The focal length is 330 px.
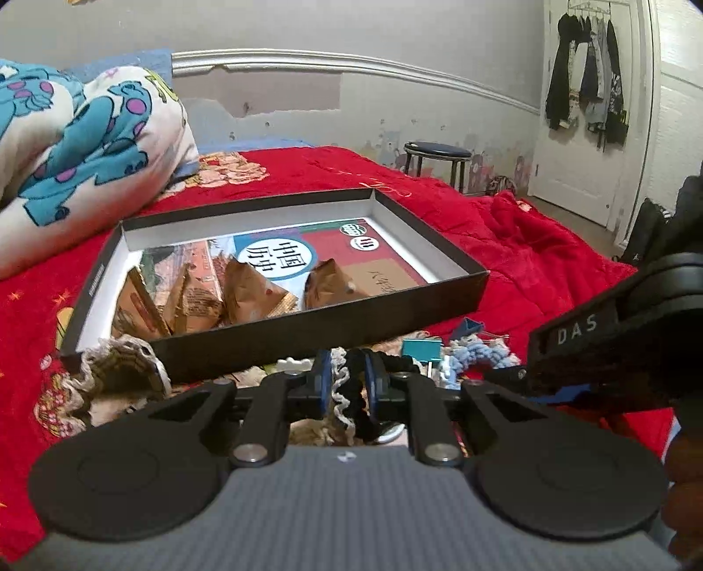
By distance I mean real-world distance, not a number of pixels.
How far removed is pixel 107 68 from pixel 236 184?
2.933 ft

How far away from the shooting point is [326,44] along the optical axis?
1162mm

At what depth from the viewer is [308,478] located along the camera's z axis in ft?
0.170

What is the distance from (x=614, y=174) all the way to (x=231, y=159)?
276.1 cm

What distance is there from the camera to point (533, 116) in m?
2.247

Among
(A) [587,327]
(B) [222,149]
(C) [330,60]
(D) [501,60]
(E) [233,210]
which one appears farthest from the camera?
(D) [501,60]

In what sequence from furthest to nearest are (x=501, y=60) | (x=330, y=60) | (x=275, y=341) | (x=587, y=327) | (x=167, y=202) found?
(x=501, y=60), (x=330, y=60), (x=167, y=202), (x=275, y=341), (x=587, y=327)

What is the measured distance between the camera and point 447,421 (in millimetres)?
71

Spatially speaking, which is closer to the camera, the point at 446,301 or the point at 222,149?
the point at 446,301

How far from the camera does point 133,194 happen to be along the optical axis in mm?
399

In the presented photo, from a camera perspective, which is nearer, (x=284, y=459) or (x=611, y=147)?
(x=284, y=459)

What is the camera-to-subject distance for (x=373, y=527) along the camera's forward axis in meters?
0.040

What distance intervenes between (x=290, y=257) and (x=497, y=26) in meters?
2.417

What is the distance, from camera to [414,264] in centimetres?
32.3

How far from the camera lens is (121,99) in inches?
13.83

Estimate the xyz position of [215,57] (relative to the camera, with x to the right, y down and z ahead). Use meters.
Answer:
(-0.501, -0.841, 0.958)

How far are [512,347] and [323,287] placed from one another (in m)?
0.150

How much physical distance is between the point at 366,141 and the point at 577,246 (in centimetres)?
135.9

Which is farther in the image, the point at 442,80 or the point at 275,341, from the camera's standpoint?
the point at 442,80

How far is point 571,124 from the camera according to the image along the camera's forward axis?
2.047m

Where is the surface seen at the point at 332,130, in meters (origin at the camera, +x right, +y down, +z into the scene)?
(-0.066, -0.680, 1.384)

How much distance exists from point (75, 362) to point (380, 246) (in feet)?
0.996

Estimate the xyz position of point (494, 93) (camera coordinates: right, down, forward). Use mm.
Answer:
(1035, -1309, 1864)
